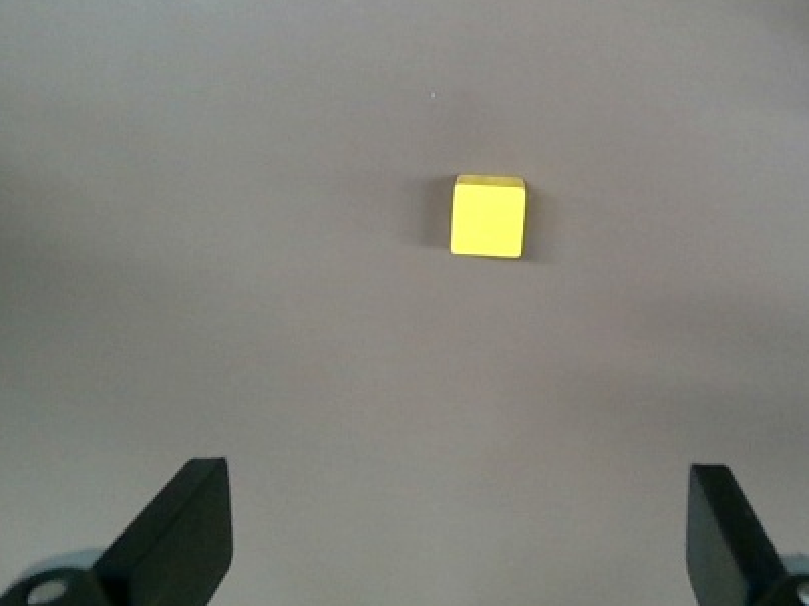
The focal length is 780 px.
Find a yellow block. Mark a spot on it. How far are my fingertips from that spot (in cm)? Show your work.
Where the fingertips would meet: pixel (467, 484), depth ≈ 16.4 cm
Yellow block: pixel (488, 212), depth ≈ 53.7 cm
Forward = object depth - fingertip depth = 53.7 - 16.4 = 37.3 cm
Right of the fingertips ≈ -1.0 cm
Down from the fingertips ≈ -5.2 cm
Distance = sqrt(forward^2 + right^2 + down^2) = sqrt(37.3^2 + (-1.0)^2 + (-5.2)^2) = 37.7 cm
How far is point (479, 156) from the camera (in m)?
0.578
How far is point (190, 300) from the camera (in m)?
0.593
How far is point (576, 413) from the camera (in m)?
0.614
